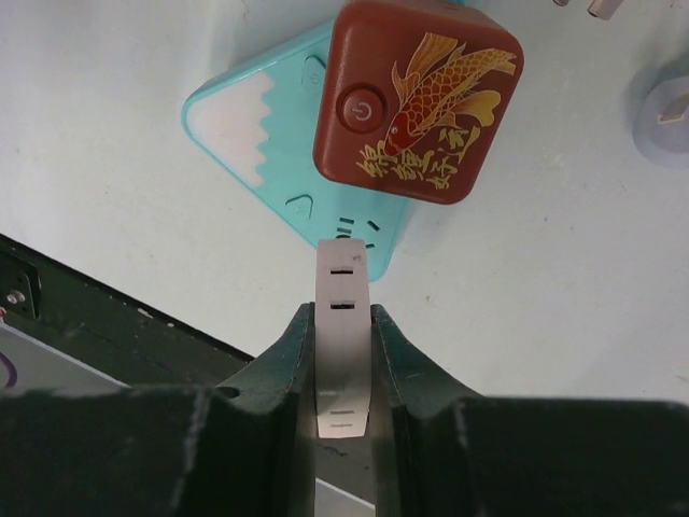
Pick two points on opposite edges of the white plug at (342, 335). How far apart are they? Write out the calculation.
Actual size ~ 6.3 cm
Edges: (342, 238), (342, 437)
Size in the image = 437 - 238 = 199 px
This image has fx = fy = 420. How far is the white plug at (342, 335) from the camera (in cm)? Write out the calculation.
Depth = focal length * actual size / size in the image = 420 * 6.3 / 199 = 13.3 cm
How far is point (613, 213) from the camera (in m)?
0.215
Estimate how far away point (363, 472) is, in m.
0.402
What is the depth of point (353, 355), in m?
0.116
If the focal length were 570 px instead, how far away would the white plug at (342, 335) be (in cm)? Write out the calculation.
Depth = focal length * actual size / size in the image = 570 * 6.3 / 199 = 18.0 cm
